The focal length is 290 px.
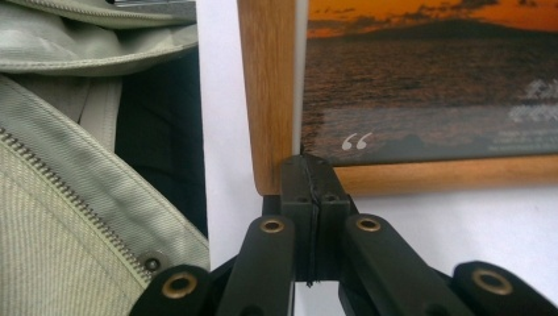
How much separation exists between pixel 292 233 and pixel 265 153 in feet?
0.106

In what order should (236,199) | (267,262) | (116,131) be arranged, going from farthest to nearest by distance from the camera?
1. (116,131)
2. (236,199)
3. (267,262)

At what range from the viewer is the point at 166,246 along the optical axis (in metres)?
0.151

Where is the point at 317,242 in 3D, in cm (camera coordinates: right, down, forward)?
(1.0, 2.2, 7.5)

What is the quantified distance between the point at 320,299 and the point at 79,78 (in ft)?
0.612

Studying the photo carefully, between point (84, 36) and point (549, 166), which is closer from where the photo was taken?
point (549, 166)

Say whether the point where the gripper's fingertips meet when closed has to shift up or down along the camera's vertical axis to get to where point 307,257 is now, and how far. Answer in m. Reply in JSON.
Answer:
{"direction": "down", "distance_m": 0.020}

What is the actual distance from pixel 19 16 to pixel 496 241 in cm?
27.3

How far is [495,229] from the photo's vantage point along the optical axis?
12.0 centimetres

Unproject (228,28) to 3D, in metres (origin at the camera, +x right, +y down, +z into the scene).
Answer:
(-0.029, -0.074, 0.163)

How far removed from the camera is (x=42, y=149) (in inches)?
5.80

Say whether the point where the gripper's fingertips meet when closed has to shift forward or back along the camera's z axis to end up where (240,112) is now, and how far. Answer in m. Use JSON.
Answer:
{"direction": "forward", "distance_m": 0.028}

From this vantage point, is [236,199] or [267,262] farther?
[236,199]

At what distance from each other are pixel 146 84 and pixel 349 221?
0.218 m

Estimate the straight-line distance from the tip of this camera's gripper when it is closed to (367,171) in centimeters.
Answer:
2.5

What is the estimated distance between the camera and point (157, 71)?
244mm

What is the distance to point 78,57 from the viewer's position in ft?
0.593

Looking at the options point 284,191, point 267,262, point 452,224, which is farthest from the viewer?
point 452,224

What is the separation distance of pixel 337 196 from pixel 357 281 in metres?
0.021

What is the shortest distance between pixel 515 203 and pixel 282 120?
0.330ft

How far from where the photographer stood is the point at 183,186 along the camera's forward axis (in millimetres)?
201

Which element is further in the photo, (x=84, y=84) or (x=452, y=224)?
(x=84, y=84)

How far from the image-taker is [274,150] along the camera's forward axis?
0.298ft

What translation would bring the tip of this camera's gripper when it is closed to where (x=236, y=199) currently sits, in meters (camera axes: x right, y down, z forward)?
(-0.027, 0.011, 0.010)

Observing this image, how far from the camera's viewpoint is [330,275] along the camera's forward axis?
7.7 cm

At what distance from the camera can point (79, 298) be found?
0.400 feet

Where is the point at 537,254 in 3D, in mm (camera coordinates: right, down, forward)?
(106, 40, 117)
